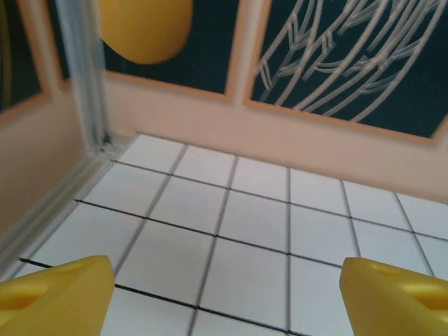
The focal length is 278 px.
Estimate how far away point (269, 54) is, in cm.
42.3
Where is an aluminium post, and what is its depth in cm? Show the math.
Location: (84, 77)
Edges: (71, 78), (103, 71)
Apparent size = √((103 − 71)² + (78 − 71)²) = 33 px
Actual size ≈ 5.3 cm
Distance from the camera = focal length × actual size ÷ apparent size = 278 × 5.3 ÷ 33 = 44.6 cm
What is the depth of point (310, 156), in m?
0.51
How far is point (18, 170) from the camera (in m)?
0.38
